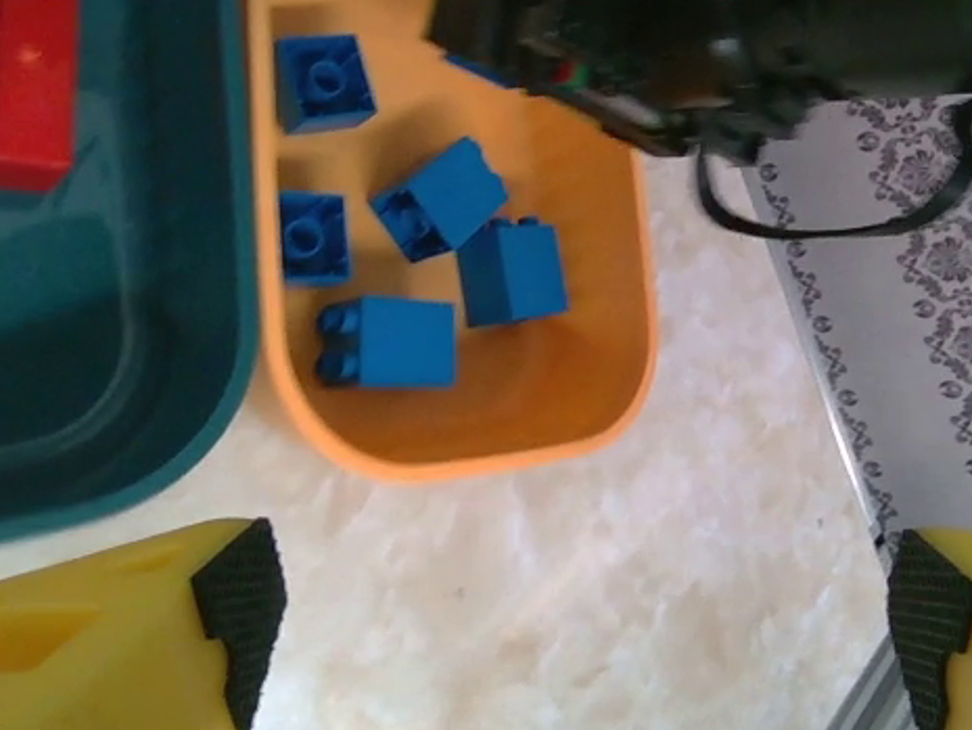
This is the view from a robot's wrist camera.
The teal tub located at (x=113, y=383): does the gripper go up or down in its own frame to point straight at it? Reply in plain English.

In the end effector's frame, pointing straight at the teal tub located at (x=113, y=383) requires the gripper to move down.

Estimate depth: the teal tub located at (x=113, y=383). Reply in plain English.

About 259 millimetres from the camera.

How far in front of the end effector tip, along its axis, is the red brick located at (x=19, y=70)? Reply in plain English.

161 millimetres more.

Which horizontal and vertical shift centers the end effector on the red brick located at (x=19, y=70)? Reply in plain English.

Move the gripper 161 millimetres left and 20 millimetres up.

